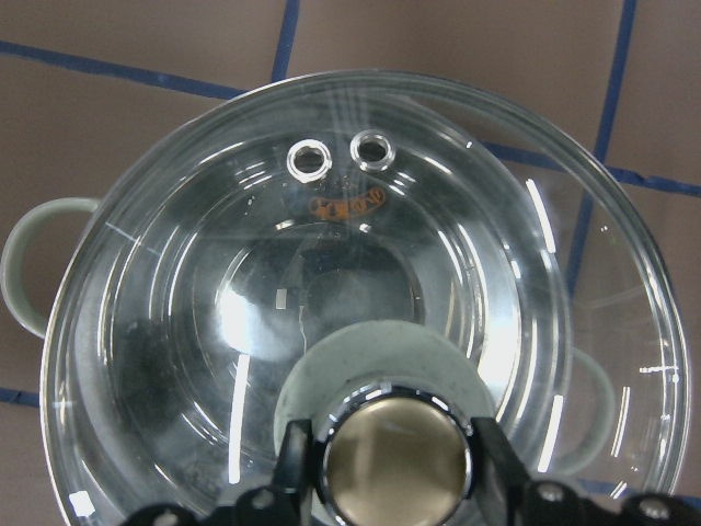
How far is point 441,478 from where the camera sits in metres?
0.134

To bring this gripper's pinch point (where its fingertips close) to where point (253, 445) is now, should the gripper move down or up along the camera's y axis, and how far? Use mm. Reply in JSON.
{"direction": "down", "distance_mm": 24}

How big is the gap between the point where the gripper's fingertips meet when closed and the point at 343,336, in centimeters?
3.7

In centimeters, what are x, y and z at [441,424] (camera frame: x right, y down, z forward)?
(2.4, 4.3, 13.5)

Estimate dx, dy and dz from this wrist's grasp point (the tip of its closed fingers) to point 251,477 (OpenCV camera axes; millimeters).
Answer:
(-56, 36, 63)

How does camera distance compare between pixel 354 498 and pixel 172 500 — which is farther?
pixel 172 500

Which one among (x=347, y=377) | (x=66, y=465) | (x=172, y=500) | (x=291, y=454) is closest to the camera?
(x=291, y=454)

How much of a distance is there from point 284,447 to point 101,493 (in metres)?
0.098

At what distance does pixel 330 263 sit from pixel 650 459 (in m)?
0.149

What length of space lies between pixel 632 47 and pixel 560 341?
0.263 metres

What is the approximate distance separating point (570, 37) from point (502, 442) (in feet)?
1.105

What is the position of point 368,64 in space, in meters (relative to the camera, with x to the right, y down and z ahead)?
(0.011, -0.141, 0.362)

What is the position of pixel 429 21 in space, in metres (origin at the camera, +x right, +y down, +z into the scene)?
(0.055, -0.172, 0.363)

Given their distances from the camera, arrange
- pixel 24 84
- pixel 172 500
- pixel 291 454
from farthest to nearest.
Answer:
pixel 24 84 > pixel 172 500 > pixel 291 454

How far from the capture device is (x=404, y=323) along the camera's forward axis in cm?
16.5

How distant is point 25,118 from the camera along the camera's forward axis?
35.1 centimetres

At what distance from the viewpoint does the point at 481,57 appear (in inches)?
14.44

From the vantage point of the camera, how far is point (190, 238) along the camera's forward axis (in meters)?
0.210

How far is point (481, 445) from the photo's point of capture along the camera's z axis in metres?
0.140

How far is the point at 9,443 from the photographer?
363mm

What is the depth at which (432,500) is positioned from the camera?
0.133 meters

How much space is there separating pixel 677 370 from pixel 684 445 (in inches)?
1.10

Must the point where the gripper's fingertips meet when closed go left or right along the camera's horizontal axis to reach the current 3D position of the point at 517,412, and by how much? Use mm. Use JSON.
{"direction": "right", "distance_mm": 64}

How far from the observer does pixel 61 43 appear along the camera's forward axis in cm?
34.9

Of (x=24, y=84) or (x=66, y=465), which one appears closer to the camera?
(x=66, y=465)

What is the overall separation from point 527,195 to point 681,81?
25.5cm

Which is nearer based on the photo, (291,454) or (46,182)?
(291,454)
